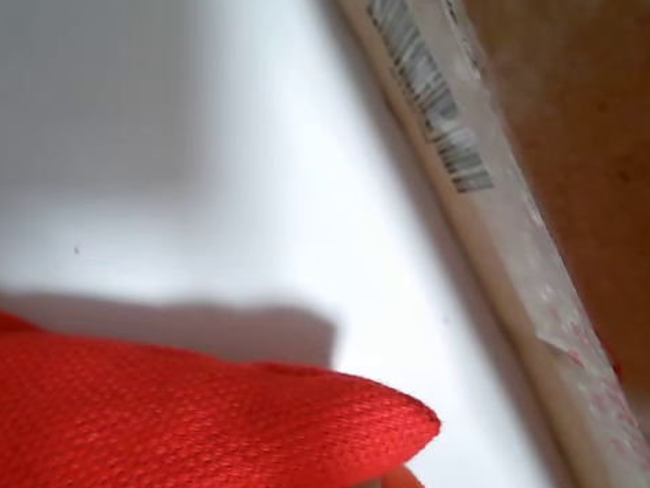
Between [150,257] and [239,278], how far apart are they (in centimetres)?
1.6

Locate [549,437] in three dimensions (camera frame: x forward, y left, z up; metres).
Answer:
(0.106, -0.050, -0.043)

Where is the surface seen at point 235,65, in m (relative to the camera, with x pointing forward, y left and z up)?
(0.083, 0.016, 0.031)

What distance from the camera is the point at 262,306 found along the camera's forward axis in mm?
88

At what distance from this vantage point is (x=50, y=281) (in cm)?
8.1

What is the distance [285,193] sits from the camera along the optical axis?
0.286 feet

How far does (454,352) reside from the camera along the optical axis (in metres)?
0.099

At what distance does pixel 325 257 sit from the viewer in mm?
90

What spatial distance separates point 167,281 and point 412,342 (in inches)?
1.91

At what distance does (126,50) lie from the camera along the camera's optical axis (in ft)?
0.260

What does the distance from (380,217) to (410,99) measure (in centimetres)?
2.2

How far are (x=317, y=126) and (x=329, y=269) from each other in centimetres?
2.7

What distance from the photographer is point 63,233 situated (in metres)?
0.080

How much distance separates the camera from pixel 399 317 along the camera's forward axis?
0.311 ft
